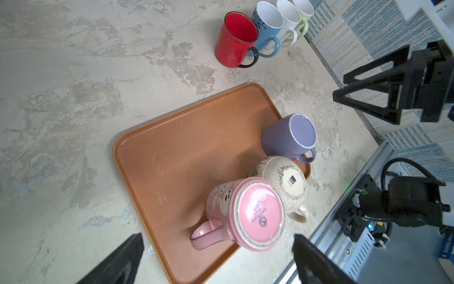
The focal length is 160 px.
If a lamp at the camera lit two equally pale objects, which would get less light, the pink mug near column 245, row 206 or the purple mug near column 289, row 138?
the purple mug
Reading the image from its top edge downward, does the purple mug near column 289, row 138 come before the pink mug near column 245, row 206?
yes
If a level laser beam moves upward across the image from its bottom, which of the purple mug near column 289, row 138 or the red mug near column 229, row 52 does it cross first?
the purple mug
Sorting objects by depth in ascending order, with depth measured from the camera, which comes last, the red mug near column 229, row 52 or the pink mug near column 245, row 206?
the red mug
